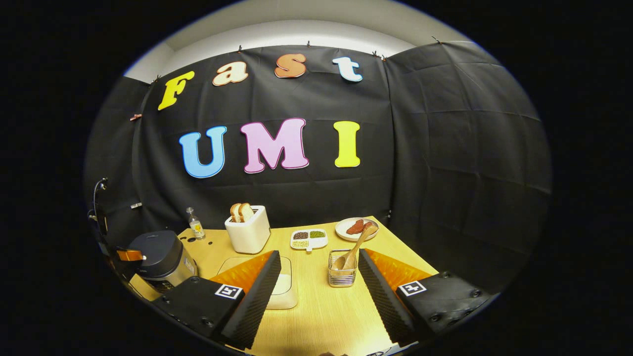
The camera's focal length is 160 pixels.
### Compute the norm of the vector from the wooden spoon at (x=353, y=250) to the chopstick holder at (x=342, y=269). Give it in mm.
The direct distance between the wooden spoon at (x=353, y=250) and the chopstick holder at (x=342, y=269) works out to 66mm.

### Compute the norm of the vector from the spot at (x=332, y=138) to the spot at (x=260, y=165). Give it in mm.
The direct distance between the spot at (x=332, y=138) and the spot at (x=260, y=165) works out to 437mm.

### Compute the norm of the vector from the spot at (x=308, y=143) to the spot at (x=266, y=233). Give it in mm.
The direct distance between the spot at (x=308, y=143) and the spot at (x=266, y=233) works out to 571mm.

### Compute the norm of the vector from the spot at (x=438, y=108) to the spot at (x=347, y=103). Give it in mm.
The direct distance between the spot at (x=438, y=108) and the spot at (x=347, y=103) works out to 592mm.

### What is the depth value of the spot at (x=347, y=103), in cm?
The depth of the spot at (x=347, y=103) is 86.9cm.

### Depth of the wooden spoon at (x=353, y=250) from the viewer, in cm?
The estimated depth of the wooden spoon at (x=353, y=250) from the camera is 37.7cm.

